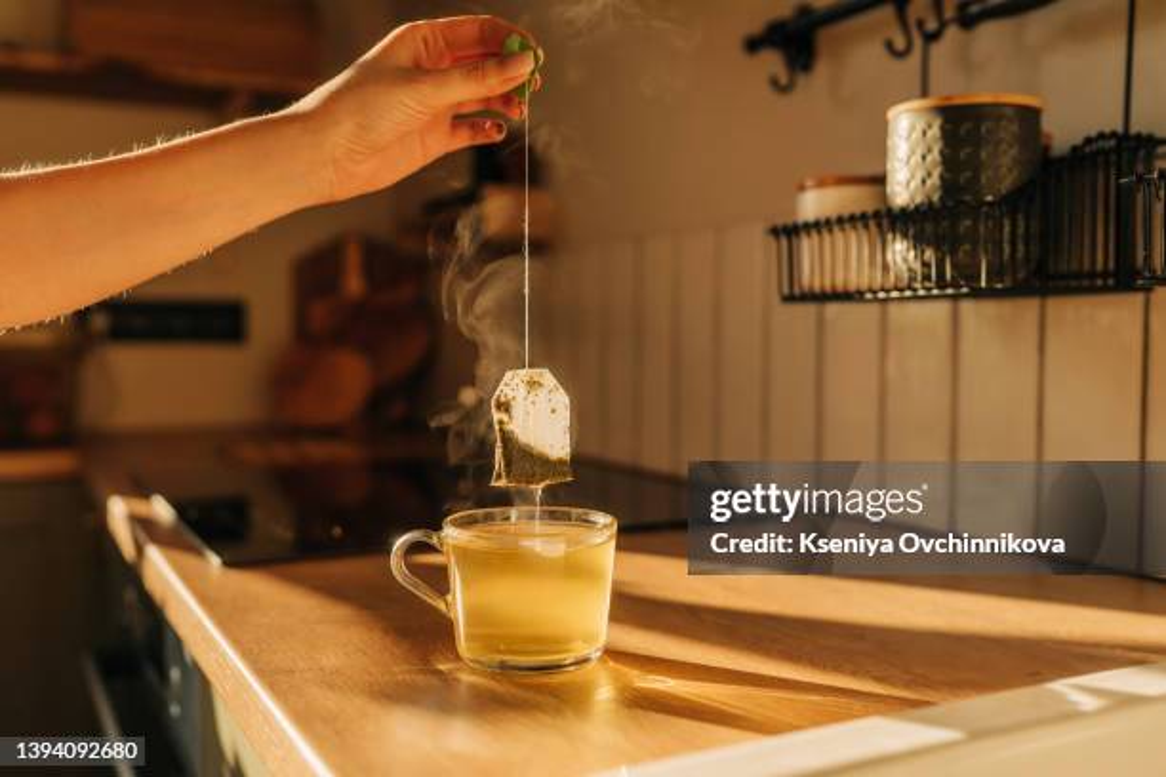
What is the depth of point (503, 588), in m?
0.686
